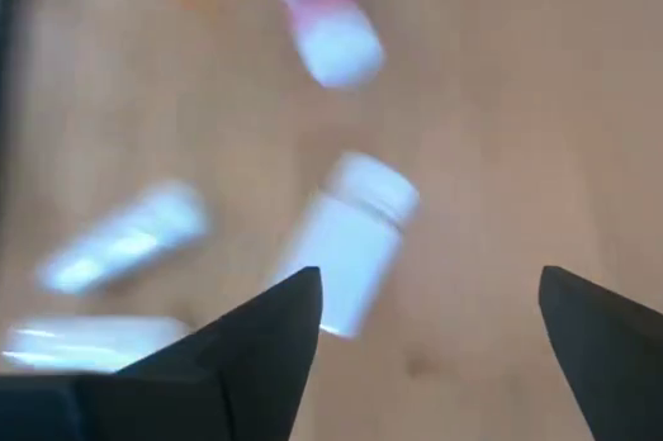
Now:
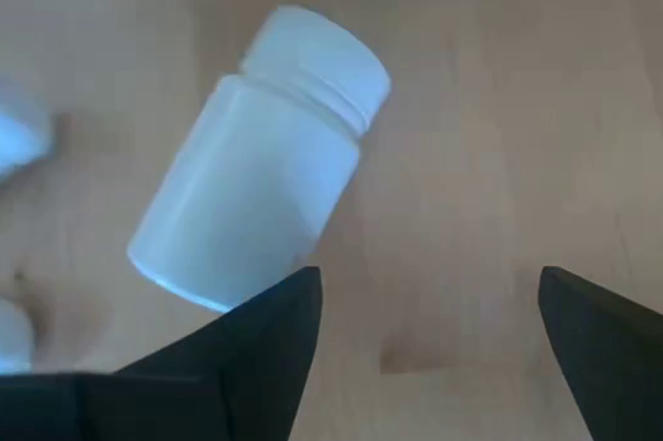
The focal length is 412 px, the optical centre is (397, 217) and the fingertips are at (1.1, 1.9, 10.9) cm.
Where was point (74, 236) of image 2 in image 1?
[222, 284]
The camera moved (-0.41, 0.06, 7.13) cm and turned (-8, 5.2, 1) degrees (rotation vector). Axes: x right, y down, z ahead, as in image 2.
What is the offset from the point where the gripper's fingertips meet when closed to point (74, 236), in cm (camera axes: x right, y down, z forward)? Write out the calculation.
Same point in image 1: (222, 284)
Lens distortion: small
Without the rotation = (222, 284) rotated by (8, -5.2, -1) degrees = (179, 231)
Disparity in x = 179 − 74 = 105 px
Pixels from centre = 179 − 397 = -218 px
Depth = (focal length × move right − pixels from centre × move ahead) ÷ disparity = (412 × (-0.41) − (-218) × 7.13) ÷ 105 = (-168.92 − (-1554.34)) ÷ 105 = 1385.42 ÷ 105 = 13.2 cm
Right of the camera = (x − centre x) × depth ÷ focal length = (74 − 397) × 13.2 ÷ 412 = -10.3 cm
Down from the camera = (y − centre y) × depth ÷ focal length = (236 − 217) × 13.2 ÷ 412 = 0.6 cm
From the fingertips = (right, down, depth) − fingertips = (-10.3, 0.6, 13.2) − (1.1, 1.9, 10.9) = (-11.4, -1.3, 2.3) cm
Between the fingers? no
